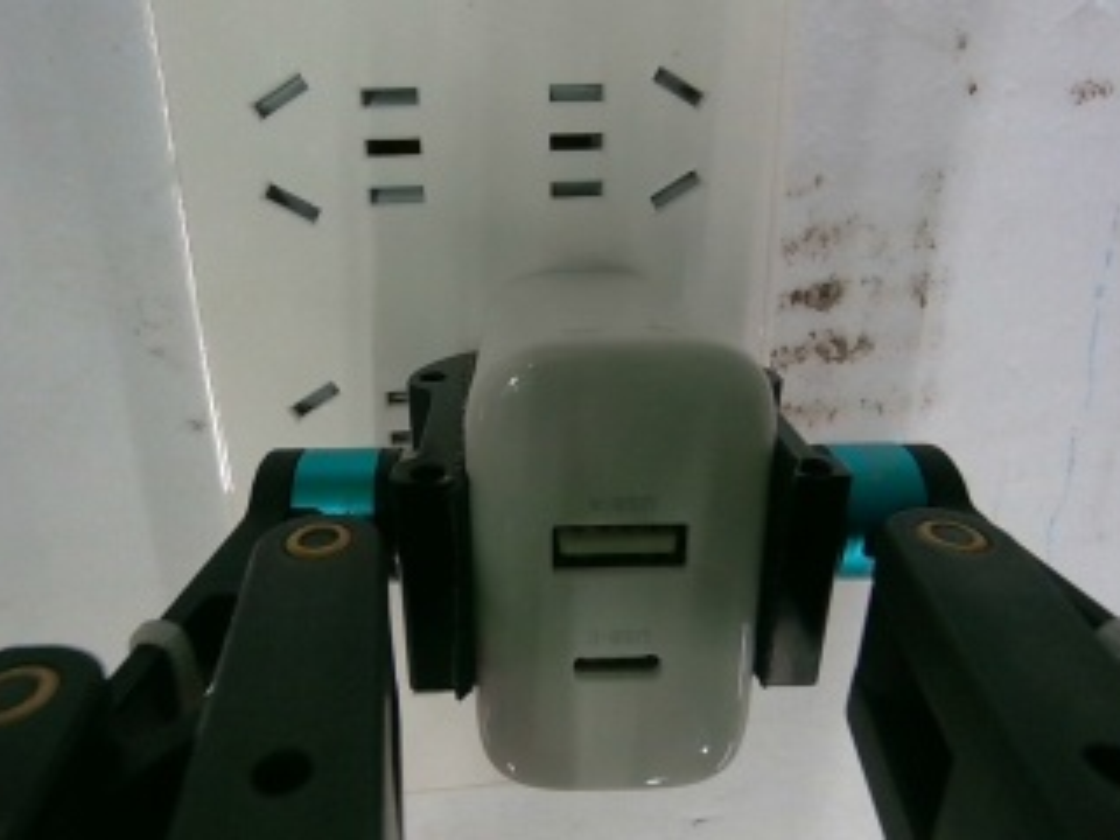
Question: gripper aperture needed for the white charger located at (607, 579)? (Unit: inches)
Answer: 1.2 in.

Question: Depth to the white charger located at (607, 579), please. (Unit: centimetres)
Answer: 8.2 cm.

